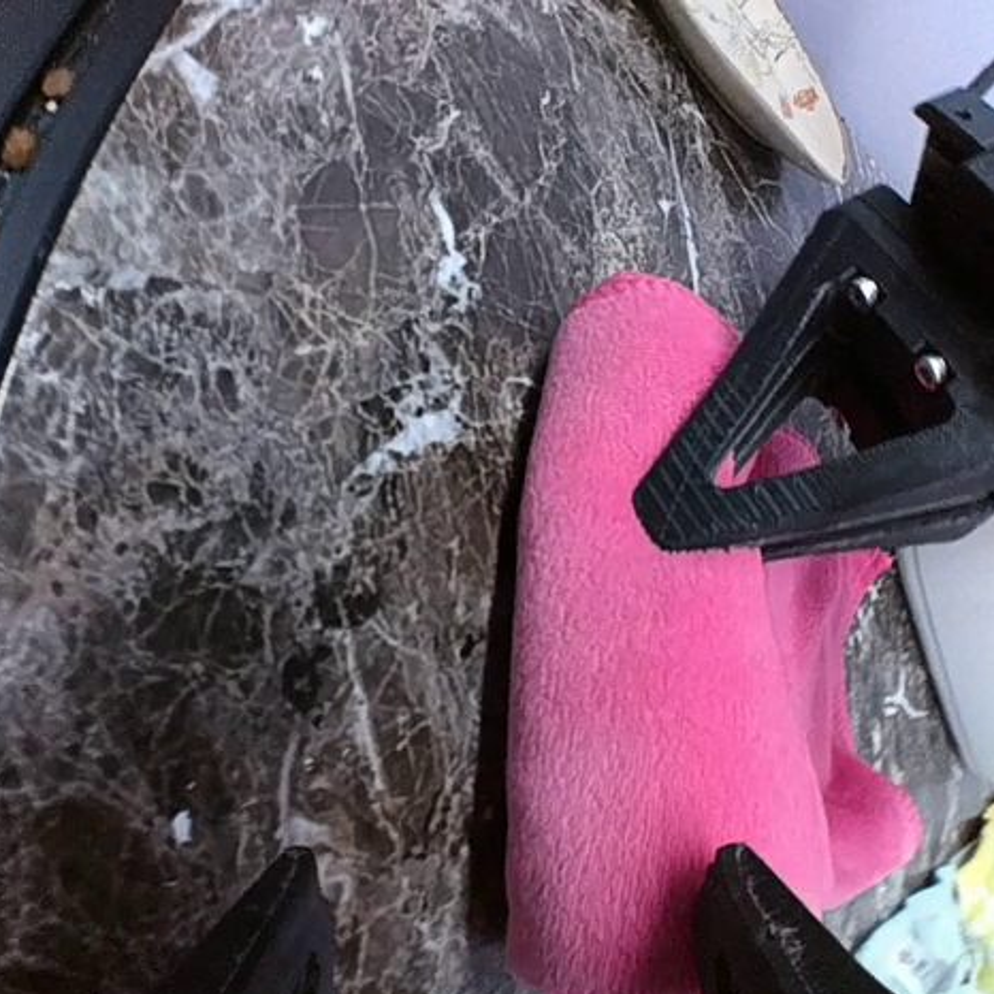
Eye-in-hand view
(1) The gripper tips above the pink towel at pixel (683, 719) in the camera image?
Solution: no
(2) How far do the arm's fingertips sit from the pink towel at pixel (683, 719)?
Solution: 40 mm
